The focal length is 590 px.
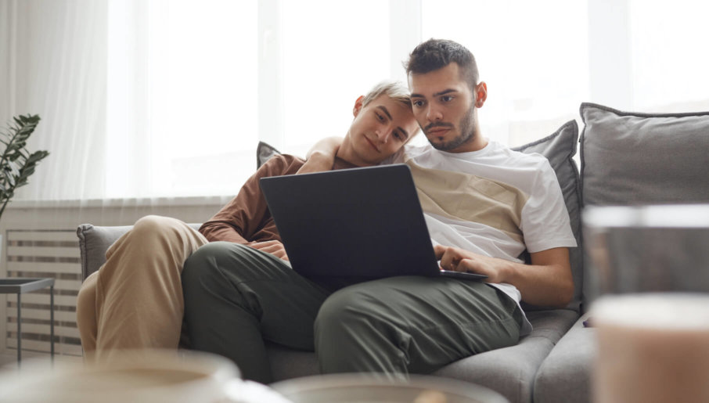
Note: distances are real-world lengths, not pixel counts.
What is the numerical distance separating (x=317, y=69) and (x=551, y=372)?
203 cm

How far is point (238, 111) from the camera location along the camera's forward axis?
9.79 ft

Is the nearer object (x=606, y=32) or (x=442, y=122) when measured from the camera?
(x=442, y=122)

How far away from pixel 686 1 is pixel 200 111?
223 cm

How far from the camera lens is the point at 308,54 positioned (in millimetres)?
2830

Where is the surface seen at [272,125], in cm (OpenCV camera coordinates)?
(-40, -37, 285)

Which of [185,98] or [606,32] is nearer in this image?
[606,32]

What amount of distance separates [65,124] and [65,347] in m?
1.21

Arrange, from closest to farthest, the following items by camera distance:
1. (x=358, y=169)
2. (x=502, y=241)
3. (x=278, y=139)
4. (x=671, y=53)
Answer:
(x=358, y=169) < (x=502, y=241) < (x=671, y=53) < (x=278, y=139)

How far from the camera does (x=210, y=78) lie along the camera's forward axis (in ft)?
10.0

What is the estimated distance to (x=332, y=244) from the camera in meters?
1.24

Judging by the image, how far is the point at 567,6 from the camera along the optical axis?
86.4 inches

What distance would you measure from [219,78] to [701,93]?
7.12 ft

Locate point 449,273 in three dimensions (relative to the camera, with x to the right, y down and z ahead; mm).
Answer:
(205, 155, 1261)

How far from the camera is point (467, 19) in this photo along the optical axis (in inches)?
92.8

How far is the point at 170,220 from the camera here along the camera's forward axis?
141cm

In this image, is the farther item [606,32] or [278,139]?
[278,139]

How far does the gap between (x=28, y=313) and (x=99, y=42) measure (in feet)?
5.14

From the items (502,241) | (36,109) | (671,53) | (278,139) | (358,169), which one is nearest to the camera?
(358,169)

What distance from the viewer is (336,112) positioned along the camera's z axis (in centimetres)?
272

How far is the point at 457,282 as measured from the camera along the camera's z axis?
131 cm

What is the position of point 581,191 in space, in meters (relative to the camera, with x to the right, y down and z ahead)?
(0.67, -0.03, 1.72)

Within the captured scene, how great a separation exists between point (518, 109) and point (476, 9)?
45cm
